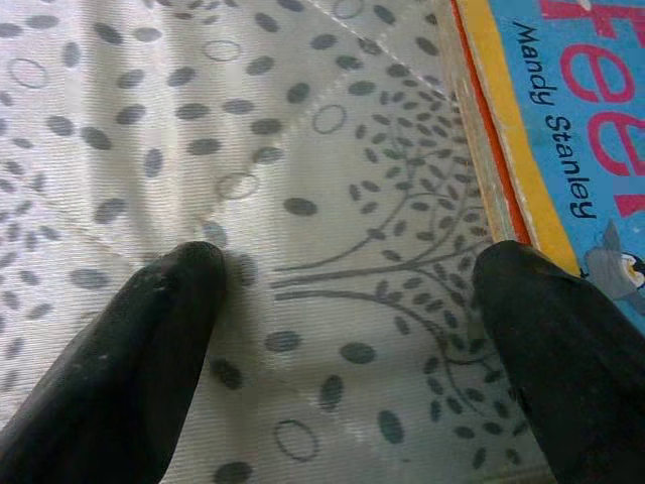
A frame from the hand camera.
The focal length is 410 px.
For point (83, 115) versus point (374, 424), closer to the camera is point (374, 424).
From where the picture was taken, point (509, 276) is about 8.2 cm away.
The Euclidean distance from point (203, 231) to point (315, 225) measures 3.0 cm.
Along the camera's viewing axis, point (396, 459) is 9.3 cm out.
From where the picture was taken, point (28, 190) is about 10.7 cm away.
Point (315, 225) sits 11.0 cm from the camera.
